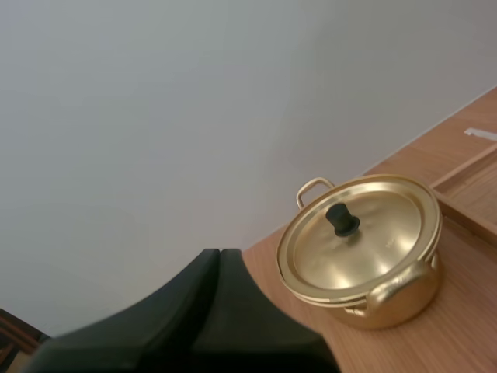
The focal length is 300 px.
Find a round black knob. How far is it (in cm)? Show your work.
Location: (345, 223)
Edges: (333, 205), (352, 233)
Apparent size = √((352 − 333)² + (233 − 205)²) = 34 px
Actual size ≈ 3.3 cm
Depth = focal length × actual size / apparent size = 300 × 3.3 / 34 = 29.1 cm
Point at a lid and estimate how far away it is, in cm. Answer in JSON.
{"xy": [375, 224], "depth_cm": 28.6}
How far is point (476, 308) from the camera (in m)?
0.249
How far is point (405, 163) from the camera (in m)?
0.464
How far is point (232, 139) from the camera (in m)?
0.457
